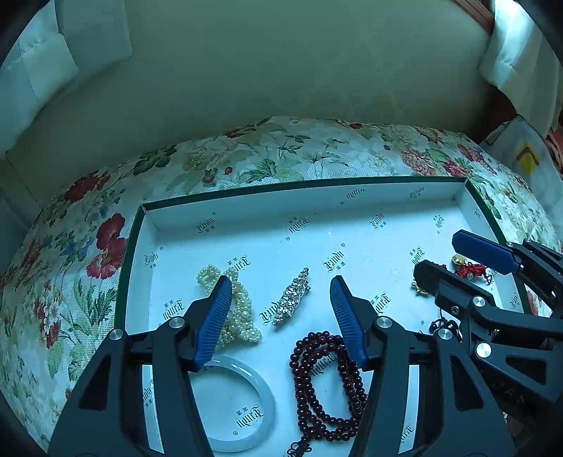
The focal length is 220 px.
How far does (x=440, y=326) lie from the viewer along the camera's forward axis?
122 mm

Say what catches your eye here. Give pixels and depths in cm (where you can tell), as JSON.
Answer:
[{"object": "white green-rimmed tray", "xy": [352, 204], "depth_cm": 18.5}, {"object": "jade bangle", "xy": [246, 404]}, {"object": "rhinestone bar clip", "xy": [291, 297], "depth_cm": 13.8}, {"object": "pearl strand", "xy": [239, 309]}, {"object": "pale padded backrest", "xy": [281, 70], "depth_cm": 28.9}]

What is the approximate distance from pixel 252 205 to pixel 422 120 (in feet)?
1.714

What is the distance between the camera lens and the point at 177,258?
0.530ft

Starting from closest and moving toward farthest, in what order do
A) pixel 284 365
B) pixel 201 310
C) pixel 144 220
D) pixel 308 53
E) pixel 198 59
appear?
pixel 201 310, pixel 284 365, pixel 144 220, pixel 198 59, pixel 308 53

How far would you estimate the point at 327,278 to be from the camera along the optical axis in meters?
0.154

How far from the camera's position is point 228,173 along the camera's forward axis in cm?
22.5

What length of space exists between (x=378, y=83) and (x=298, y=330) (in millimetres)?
448

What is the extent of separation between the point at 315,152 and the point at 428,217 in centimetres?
14.9

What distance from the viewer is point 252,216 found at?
0.177m

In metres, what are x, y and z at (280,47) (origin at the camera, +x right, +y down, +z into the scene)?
(-0.001, -0.282, 0.255)

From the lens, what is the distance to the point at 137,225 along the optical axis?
0.471 feet

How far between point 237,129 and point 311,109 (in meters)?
0.158

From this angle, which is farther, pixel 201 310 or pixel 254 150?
pixel 254 150

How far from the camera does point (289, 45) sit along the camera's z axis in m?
0.254

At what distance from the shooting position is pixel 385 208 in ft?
0.625

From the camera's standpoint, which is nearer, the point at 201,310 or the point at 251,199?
the point at 201,310

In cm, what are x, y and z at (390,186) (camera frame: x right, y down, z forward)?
(9.8, -3.6, 17.5)
